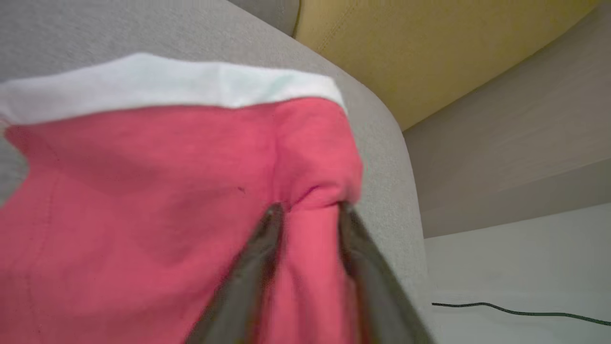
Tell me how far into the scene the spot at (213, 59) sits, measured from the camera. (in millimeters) 199
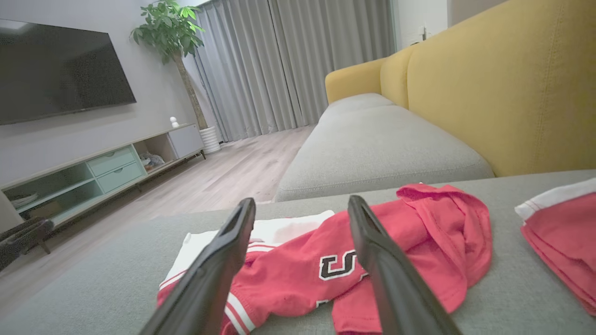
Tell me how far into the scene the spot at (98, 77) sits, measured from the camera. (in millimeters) 2090
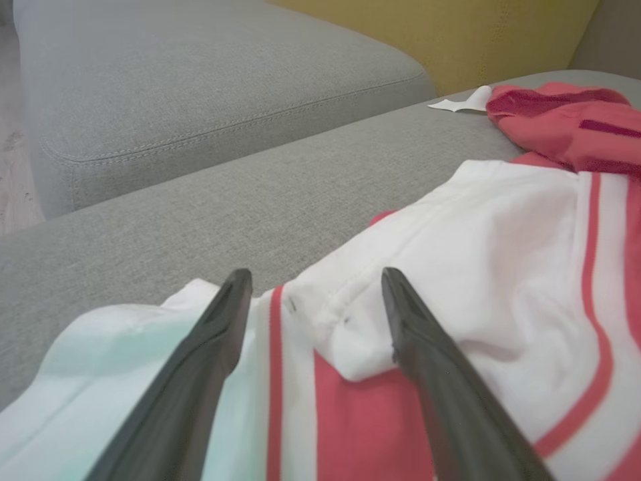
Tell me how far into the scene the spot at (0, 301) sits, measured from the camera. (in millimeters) 133
